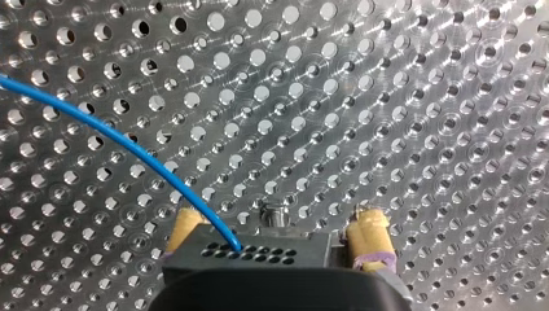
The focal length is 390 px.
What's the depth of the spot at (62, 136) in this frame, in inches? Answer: About 9.6 in from the camera.
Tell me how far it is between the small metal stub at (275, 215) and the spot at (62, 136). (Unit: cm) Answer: It comes to 14.3 cm.
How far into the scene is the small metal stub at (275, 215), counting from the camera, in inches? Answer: It's roughly 10.2 in from the lens.
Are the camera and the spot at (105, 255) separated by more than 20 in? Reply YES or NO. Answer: NO
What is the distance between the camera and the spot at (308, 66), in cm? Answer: Its depth is about 23.6 cm.
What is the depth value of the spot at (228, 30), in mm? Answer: Approximately 225 mm.
